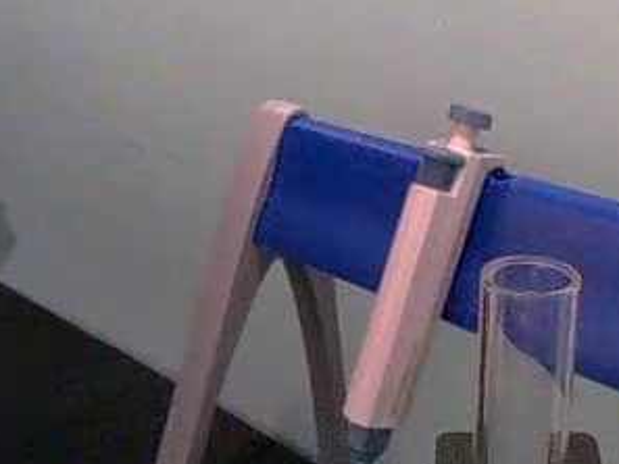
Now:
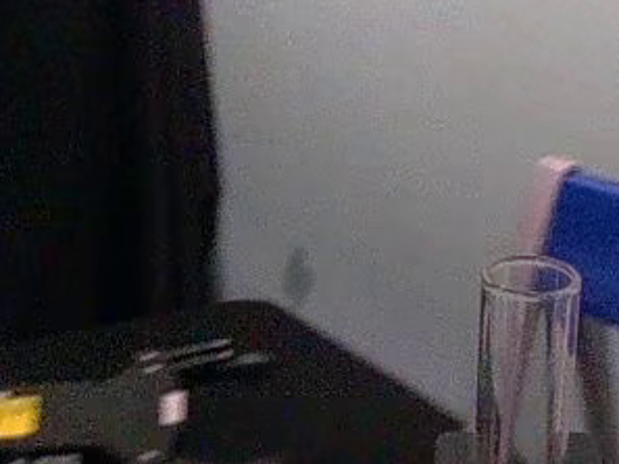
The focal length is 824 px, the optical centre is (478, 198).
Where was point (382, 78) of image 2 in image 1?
[100, 12]
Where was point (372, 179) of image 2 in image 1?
[86, 126]
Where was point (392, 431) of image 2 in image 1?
[103, 402]
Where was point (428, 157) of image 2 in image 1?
[151, 102]
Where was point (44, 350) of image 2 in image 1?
out of view
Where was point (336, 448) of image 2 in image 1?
[33, 423]
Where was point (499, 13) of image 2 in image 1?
out of view
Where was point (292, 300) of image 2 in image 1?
out of view
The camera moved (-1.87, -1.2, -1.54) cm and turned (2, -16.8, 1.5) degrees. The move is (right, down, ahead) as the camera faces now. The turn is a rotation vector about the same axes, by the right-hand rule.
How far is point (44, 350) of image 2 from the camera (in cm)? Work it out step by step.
In image 1: out of view, so can't triangulate
Depth ≈ 82.5 cm
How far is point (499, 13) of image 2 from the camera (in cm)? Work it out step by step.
In image 1: out of view, so can't triangulate
Depth ≈ 61.0 cm
